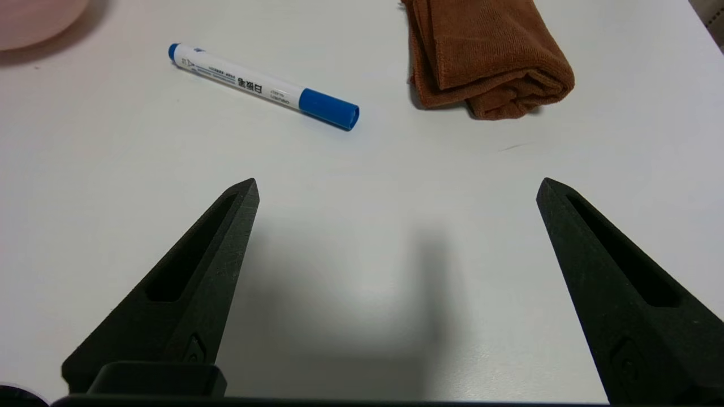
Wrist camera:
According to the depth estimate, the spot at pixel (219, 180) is 22.1 cm from the camera.
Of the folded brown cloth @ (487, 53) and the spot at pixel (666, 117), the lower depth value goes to the folded brown cloth @ (487, 53).
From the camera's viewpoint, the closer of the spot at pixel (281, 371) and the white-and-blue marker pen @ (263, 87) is the spot at pixel (281, 371).
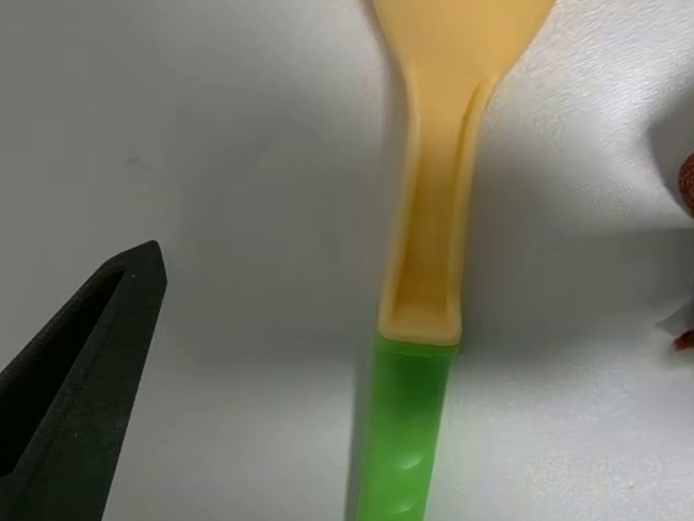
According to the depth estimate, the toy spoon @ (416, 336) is 12.1 cm from the camera.
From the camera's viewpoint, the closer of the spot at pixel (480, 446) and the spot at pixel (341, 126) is the spot at pixel (341, 126).
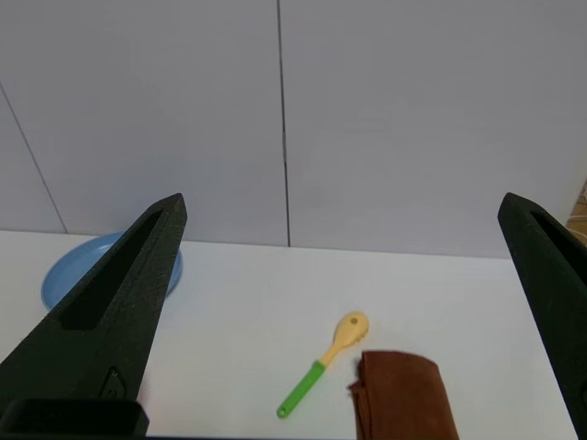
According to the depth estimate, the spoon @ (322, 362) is 49.6 cm from the camera.
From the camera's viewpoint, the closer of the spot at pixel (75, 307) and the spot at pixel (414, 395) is the spot at pixel (75, 307).
